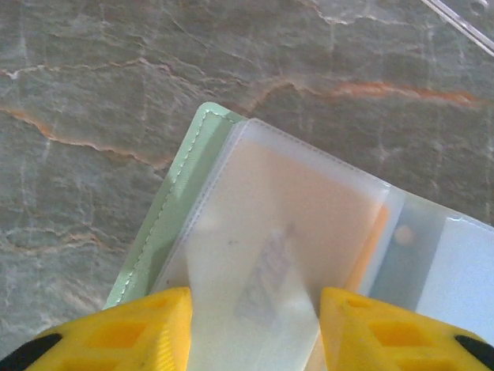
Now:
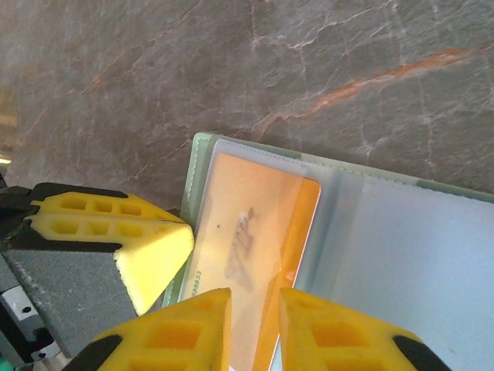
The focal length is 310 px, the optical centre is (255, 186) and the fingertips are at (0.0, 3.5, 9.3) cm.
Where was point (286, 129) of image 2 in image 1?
[296, 101]
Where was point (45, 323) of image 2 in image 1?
out of view
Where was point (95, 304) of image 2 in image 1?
out of view
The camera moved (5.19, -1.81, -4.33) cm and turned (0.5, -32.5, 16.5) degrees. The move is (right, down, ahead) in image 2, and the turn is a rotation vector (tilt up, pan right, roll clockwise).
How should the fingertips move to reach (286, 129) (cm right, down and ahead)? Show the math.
Match in image 1: (296, 101)
Lens distortion: small
Without the rotation = (296, 101) rotated by (-0.5, 32.5, -16.5) degrees = (474, 42)
Shift in x = 474 - 286 = 188 px
Pixels from centre = 474 - 255 = 219 px
Depth = (focal length * move right - pixels from centre * move ahead) / shift = (310 * 5.19 - 219 * (-4.33)) / 188 = (1608.9 - (-948.27)) / 188 = 2557.17 / 188 = 13.6 cm
Right of the camera = (x - centre x) * depth / focal length = (286 - 255) * 13.6 / 310 = 1.4 cm
Down from the camera = (y - centre y) * depth / focal length = (129 - 186) * 13.6 / 310 = -2.5 cm
From the fingertips = (right, down, depth) - fingertips = (1.4, -2.5, 13.6) - (0.0, 3.5, 9.3) = (1.4, -6.0, 4.3) cm
Between the fingers? no
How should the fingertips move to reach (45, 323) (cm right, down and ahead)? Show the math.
Match in image 1: out of view, so can't triangulate
Depth by eye: about 11.6 cm
Right of the camera: about -8.0 cm
Down from the camera: about 5.2 cm
From the fingertips = (right, down, depth) - fingertips = (-8.0, 5.2, 11.6) - (0.0, 3.5, 9.3) = (-8.0, 1.7, 2.3) cm
Between the fingers? no
